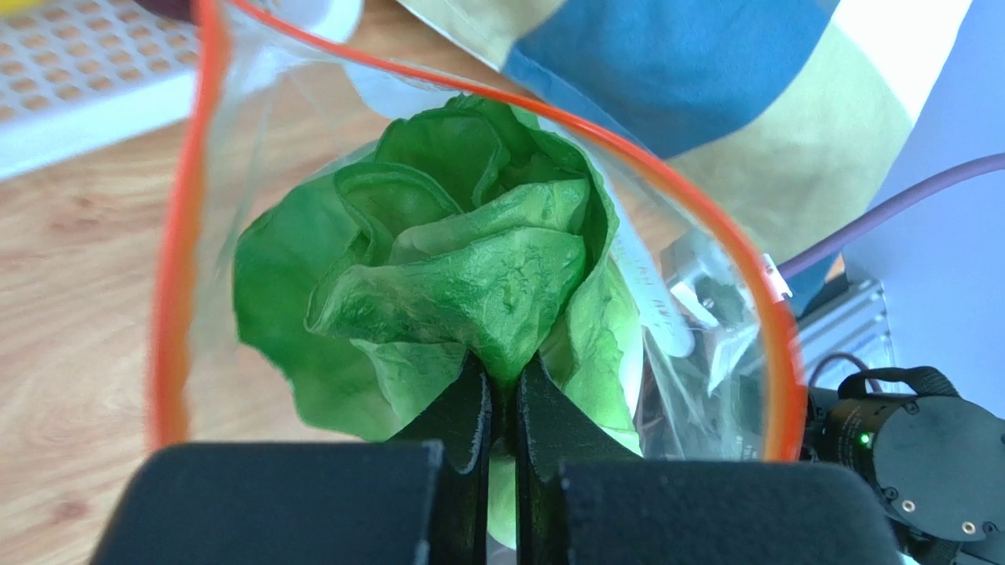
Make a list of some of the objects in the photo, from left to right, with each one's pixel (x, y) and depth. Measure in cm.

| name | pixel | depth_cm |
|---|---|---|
| white perforated basket | [78, 77] | 28.2 |
| blue and white cloth | [792, 115] | 37.1 |

